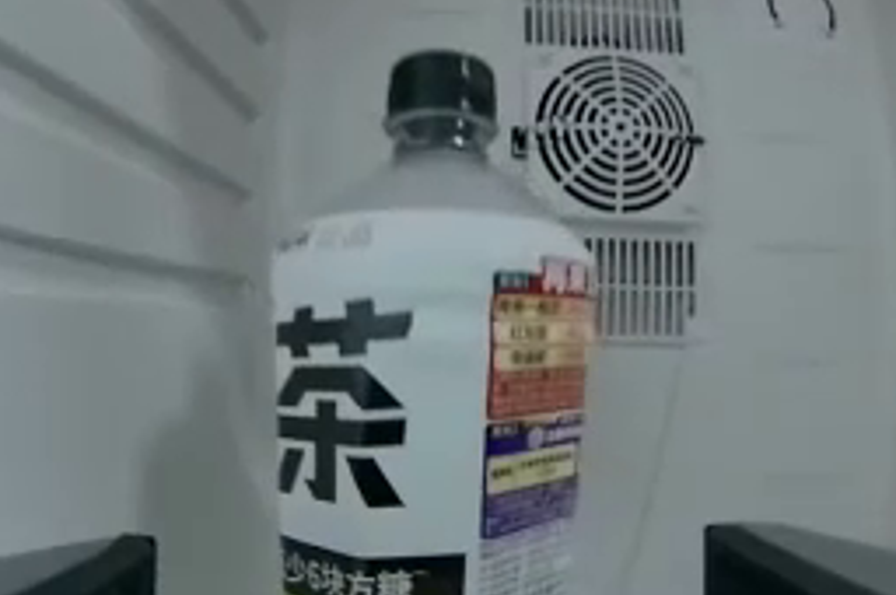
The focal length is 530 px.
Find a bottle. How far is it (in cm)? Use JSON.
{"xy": [407, 523], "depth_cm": 9.9}
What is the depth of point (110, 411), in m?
0.15
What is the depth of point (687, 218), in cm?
24.4
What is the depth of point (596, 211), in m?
0.24
